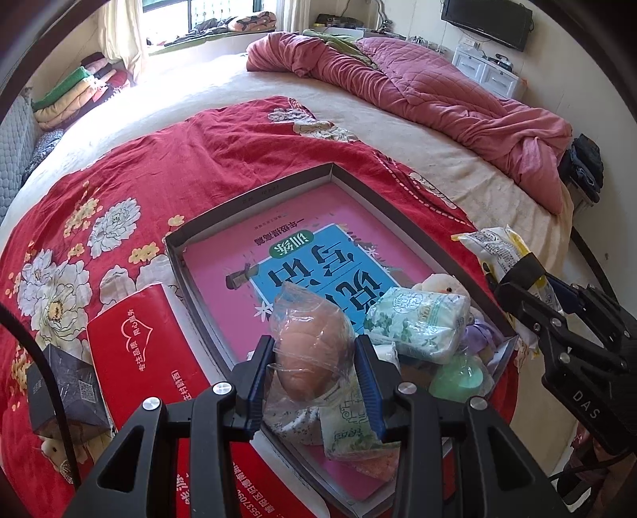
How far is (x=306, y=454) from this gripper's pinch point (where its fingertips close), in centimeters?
10.1

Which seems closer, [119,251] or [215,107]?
[119,251]

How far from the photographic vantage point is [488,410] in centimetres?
5.8

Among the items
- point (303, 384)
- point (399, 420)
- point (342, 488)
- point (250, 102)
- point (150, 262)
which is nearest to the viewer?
point (399, 420)

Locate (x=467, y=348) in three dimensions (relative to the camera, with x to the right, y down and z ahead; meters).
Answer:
(0.109, 0.050, 0.147)

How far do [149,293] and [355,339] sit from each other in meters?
0.127

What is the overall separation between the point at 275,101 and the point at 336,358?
0.598 m

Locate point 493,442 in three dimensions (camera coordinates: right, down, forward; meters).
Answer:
(0.055, 0.051, 0.047)

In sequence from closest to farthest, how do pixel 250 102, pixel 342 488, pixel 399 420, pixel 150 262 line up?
pixel 399 420, pixel 342 488, pixel 150 262, pixel 250 102

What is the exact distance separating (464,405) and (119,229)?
0.399 m

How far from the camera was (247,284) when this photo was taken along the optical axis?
22.5 cm

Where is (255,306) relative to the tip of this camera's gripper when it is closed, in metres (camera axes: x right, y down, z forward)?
(-0.054, -0.010, 0.084)

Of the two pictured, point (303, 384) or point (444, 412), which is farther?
point (303, 384)

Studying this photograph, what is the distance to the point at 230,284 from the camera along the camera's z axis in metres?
0.223

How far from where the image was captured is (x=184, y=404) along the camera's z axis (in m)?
0.069

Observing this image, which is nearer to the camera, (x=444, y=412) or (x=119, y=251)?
(x=444, y=412)

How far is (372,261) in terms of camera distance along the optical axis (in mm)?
250

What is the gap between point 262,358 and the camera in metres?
0.096

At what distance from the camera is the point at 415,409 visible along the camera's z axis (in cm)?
6.6

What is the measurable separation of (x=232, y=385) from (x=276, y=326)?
0.040 metres

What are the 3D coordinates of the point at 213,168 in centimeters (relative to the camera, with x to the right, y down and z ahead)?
(-15.4, -16.6, 31.9)

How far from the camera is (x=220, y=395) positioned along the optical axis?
0.073 meters

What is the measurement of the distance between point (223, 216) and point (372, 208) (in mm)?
172

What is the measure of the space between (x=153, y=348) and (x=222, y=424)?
0.255ft

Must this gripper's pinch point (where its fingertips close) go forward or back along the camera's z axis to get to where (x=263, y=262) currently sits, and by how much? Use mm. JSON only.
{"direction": "forward", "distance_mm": 108}

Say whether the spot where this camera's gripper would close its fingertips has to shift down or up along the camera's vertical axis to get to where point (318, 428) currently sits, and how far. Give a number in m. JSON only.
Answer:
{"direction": "down", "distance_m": 0.071}

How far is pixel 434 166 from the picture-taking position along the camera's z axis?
14.77 inches
